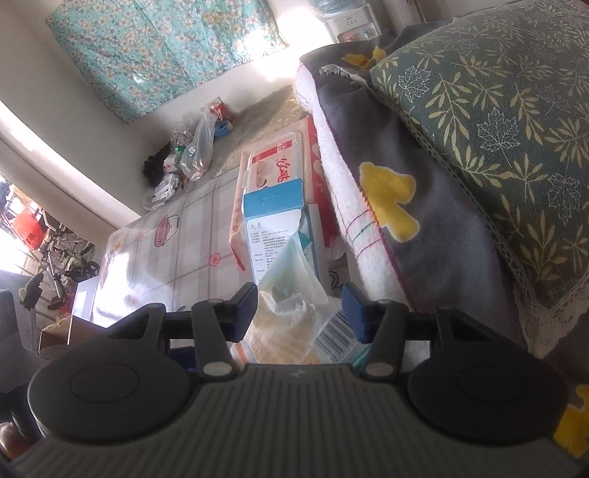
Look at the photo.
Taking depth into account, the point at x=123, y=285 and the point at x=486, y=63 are 0.62 metres apart.
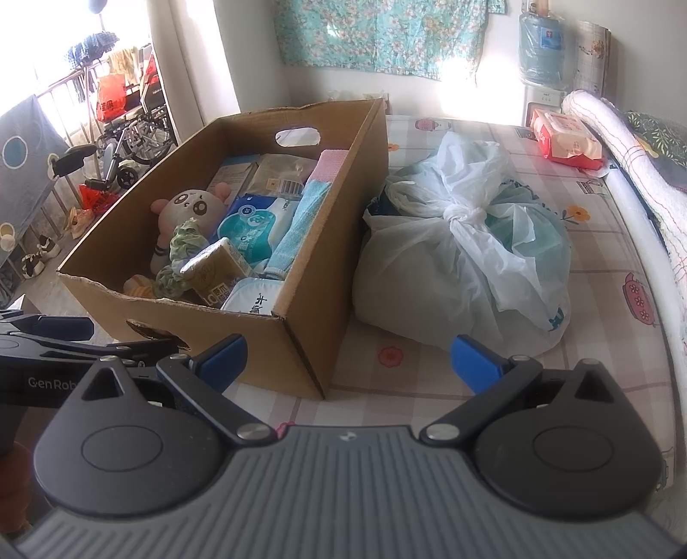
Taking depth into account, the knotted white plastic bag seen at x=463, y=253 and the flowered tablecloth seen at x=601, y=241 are 0.25 metres apart.
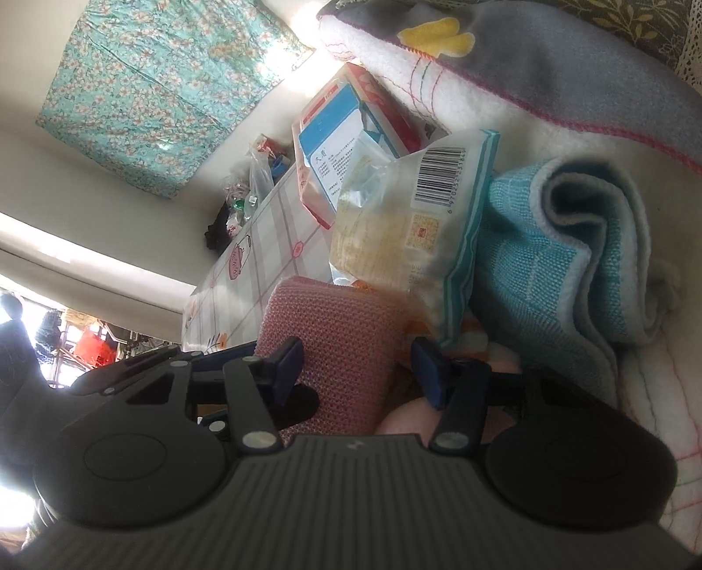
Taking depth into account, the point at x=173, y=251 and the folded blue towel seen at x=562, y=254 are 1.90 metres apart.
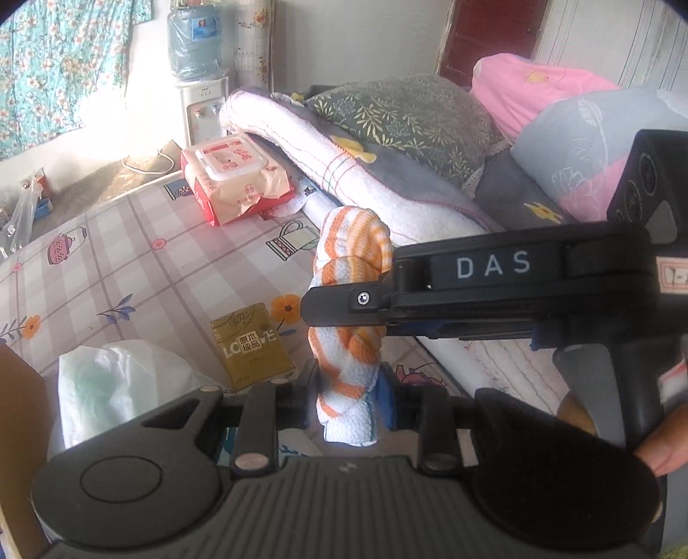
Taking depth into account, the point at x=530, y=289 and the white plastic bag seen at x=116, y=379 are 0.20 metres apart.
